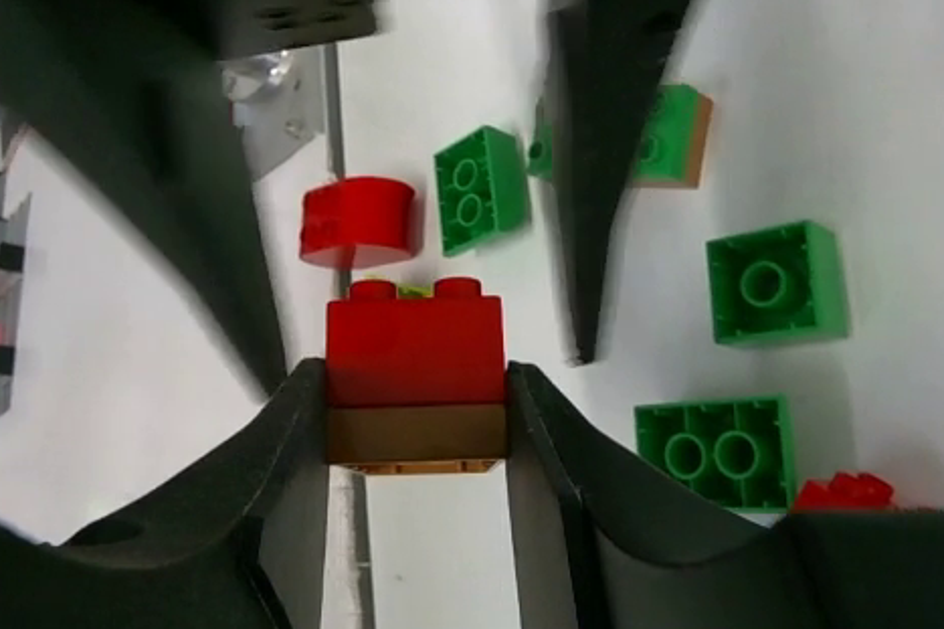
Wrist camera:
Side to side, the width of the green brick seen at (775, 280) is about 4 cm.
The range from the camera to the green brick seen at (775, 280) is 23 cm.
